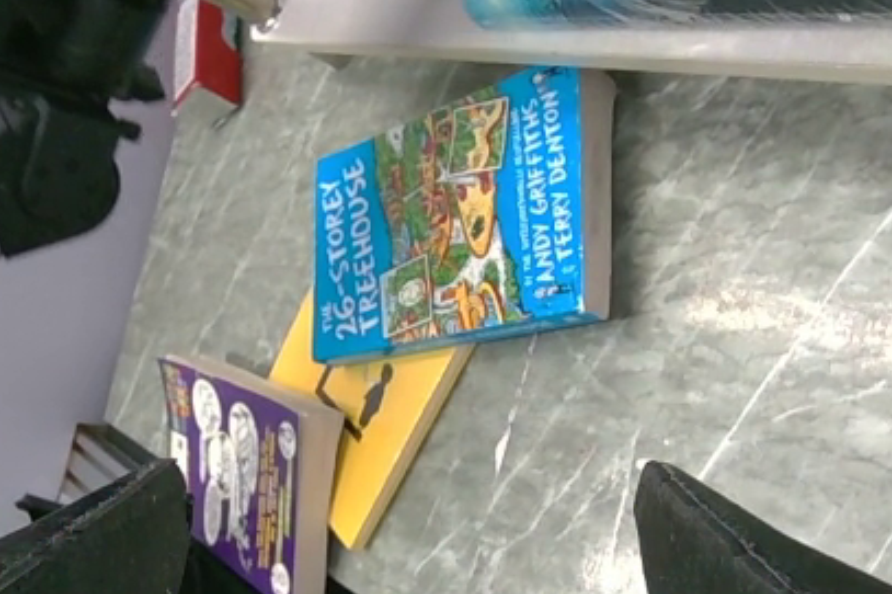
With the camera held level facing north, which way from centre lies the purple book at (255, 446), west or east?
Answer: west
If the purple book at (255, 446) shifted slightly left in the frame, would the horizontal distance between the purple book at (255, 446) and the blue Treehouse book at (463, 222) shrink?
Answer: no
